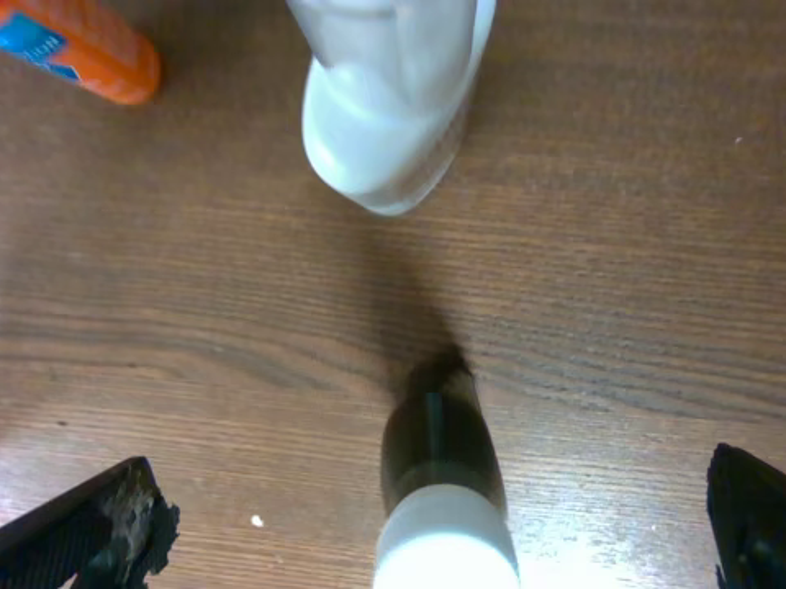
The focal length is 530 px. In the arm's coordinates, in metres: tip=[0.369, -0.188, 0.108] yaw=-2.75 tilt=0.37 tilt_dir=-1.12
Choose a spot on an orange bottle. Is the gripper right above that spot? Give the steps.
Orange bottle: pixel (67, 35)
Going straight down, the gripper lands at: (419, 361)
Error right in the picture ≈ -0.105 m
Error up in the picture ≈ 0.108 m
Picture right, in the arm's axes = (cos(yaw), sin(yaw)) = (cos(-2.75), sin(-2.75)) = (-0.924, -0.382)
Picture up, in the arm's axes = (-sin(yaw), cos(yaw)) = (0.382, -0.924)
Move = error right × picture right + error up × picture up = -0.105 × (-0.924, -0.382) + 0.108 × (0.382, -0.924) = (0.138, -0.060) m
New position = tip + move = (0.369, -0.188) + (0.138, -0.060) = (0.507, -0.248) m
Length of the move = √(0.138² + (-0.060)²) = 0.150 m
Lined up (within 0.02 m)? 0.150 ≥ 0.02, so no
